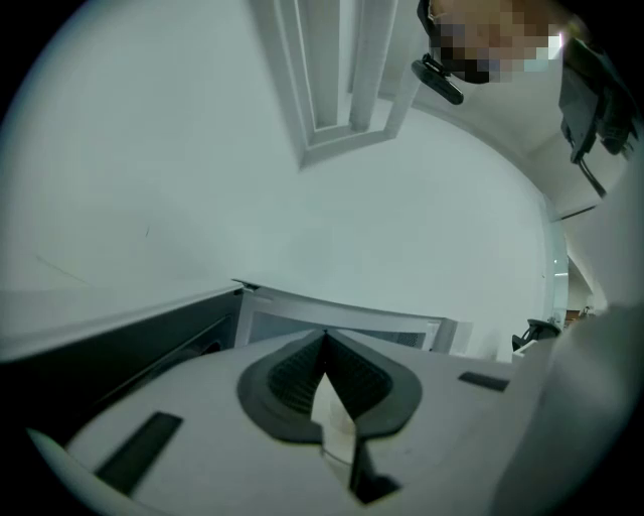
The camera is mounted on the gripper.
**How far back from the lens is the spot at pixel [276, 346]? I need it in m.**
0.079m.

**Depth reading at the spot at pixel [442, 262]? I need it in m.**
0.683m.

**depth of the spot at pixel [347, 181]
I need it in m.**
0.803m.

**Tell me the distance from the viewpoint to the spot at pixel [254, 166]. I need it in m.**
0.449m.

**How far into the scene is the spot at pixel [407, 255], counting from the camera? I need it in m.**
0.701m.

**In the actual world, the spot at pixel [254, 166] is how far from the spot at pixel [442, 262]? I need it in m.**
0.957m.

